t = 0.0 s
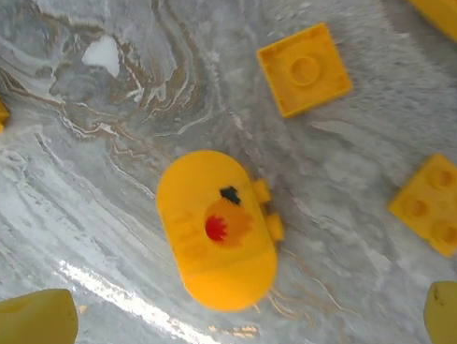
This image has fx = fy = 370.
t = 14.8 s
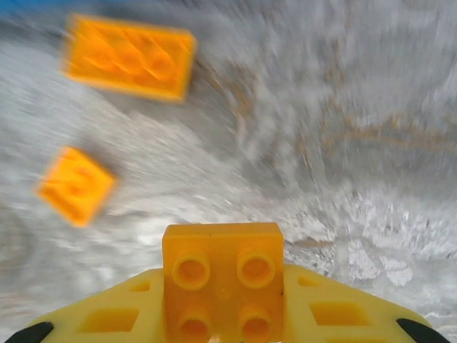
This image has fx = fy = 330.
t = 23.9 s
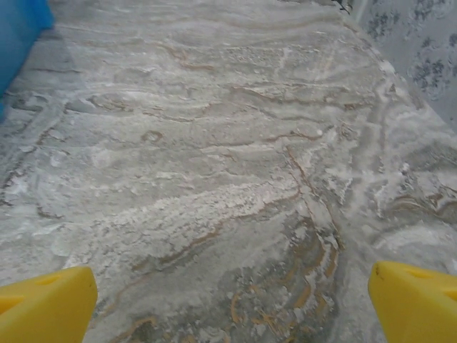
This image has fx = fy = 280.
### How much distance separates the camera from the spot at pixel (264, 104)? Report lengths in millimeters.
around 228 millimetres

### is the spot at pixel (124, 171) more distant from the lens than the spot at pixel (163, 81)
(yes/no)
no

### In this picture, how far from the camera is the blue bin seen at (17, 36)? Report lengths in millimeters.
around 234 millimetres

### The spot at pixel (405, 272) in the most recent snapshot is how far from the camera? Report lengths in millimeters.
around 79 millimetres

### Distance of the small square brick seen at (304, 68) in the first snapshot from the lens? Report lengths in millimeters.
around 156 millimetres

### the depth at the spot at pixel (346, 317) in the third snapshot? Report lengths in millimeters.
around 135 millimetres

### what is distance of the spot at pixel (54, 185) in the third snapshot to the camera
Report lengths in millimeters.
around 172 millimetres

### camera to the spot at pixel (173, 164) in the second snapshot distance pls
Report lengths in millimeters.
around 178 millimetres

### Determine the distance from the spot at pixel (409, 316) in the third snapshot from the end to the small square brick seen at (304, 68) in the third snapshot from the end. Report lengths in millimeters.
around 119 millimetres

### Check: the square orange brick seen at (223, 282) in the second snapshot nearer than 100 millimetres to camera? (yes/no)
yes

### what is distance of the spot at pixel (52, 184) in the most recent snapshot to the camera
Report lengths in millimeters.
around 172 millimetres

